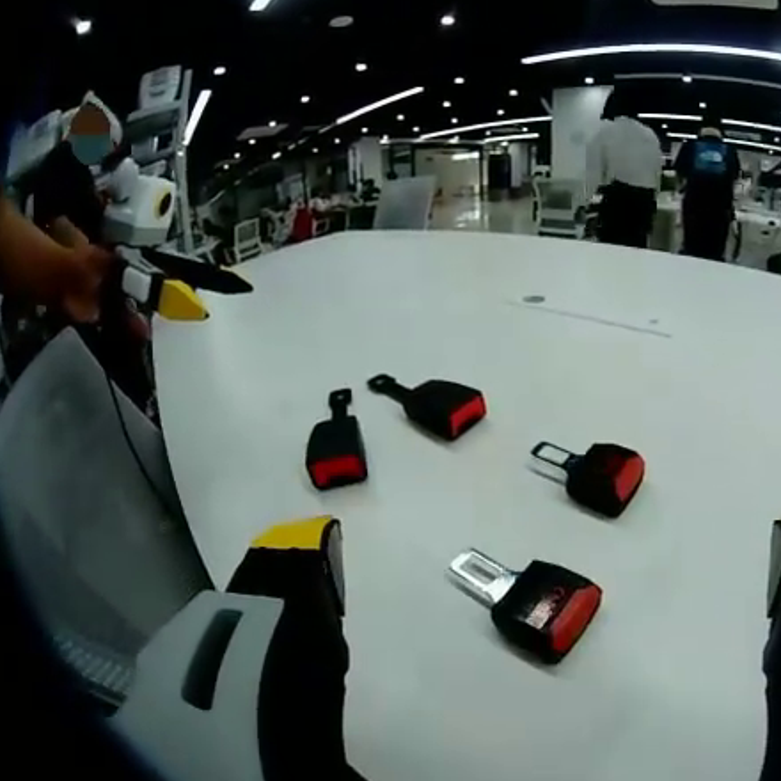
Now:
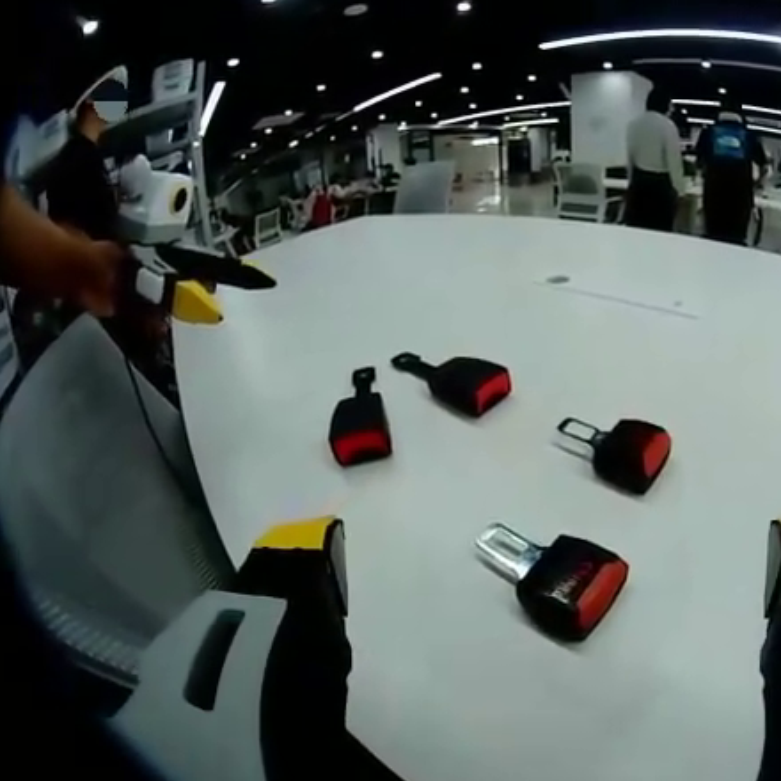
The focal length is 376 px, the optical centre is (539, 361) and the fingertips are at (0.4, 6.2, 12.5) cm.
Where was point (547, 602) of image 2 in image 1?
[522, 626]
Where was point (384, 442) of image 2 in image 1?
[360, 466]
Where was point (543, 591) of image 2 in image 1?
[517, 616]
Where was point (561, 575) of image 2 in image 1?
[535, 600]
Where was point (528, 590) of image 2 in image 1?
[502, 614]
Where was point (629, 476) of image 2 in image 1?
[602, 500]
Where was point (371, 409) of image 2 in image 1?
[348, 432]
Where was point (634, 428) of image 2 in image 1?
[607, 452]
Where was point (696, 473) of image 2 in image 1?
[671, 494]
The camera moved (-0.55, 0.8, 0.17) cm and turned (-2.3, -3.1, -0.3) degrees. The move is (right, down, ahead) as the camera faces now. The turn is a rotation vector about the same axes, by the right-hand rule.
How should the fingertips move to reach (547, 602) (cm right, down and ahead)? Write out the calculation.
Same point in image 1: (522, 626)
Lens distortion: too large to triangulate
Estimated depth ≈ 16.2 cm
Right of the camera ≈ 0.4 cm
Down from the camera ≈ 12.2 cm
Offset = (right, down, depth) - fingertips = (0.4, 12.2, 16.2) - (0.4, 6.2, 12.5) = (0.0, 6.0, 3.7) cm
Would the fingertips close on that exact spot? no
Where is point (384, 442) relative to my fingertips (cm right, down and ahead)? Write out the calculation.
Same point in image 1: (360, 466)
Lens distortion: too large to triangulate
Estimated depth ≈ 28.1 cm
Right of the camera ≈ -12.6 cm
Down from the camera ≈ 6.6 cm
Offset = (right, down, depth) - fingertips = (-12.6, 6.6, 28.1) - (0.4, 6.2, 12.5) = (-13.0, 0.4, 15.6) cm
Would the fingertips close on that exact spot? no
